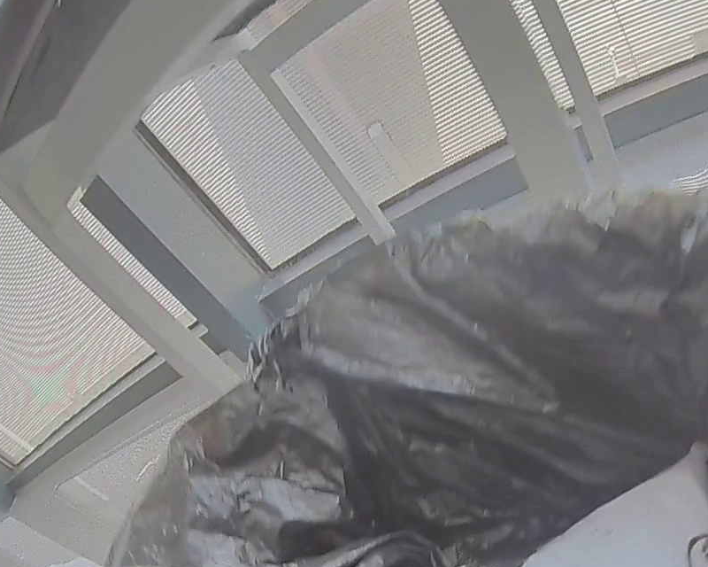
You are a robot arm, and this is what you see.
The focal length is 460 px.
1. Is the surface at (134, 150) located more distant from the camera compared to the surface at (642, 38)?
yes
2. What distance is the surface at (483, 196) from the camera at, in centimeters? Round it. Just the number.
68
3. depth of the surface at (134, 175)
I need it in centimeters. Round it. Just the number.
73
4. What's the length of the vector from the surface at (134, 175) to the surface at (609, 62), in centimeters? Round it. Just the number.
76
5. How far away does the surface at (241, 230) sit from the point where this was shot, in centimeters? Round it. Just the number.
89
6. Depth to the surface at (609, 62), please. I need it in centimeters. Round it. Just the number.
63
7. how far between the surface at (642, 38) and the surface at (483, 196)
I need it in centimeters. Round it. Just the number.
36
